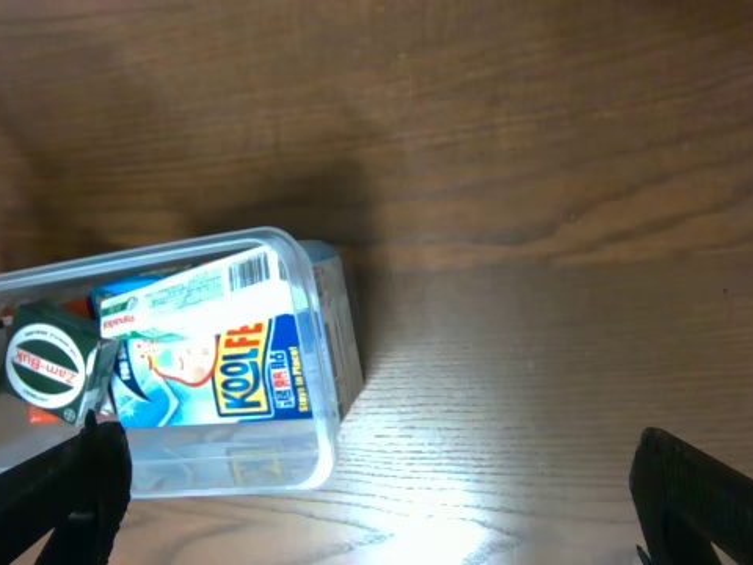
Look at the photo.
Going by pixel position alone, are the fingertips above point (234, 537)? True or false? True.
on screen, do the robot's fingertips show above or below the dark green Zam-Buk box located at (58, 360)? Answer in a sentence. The robot's fingertips appear below the dark green Zam-Buk box located at (58, 360) in the picture.
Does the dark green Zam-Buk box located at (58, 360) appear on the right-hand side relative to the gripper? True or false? False
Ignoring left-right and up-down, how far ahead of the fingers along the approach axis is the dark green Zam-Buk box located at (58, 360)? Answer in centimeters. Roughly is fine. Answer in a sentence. Looking down the gripper's axis, the fingertips are behind the dark green Zam-Buk box located at (58, 360) by 20 cm.
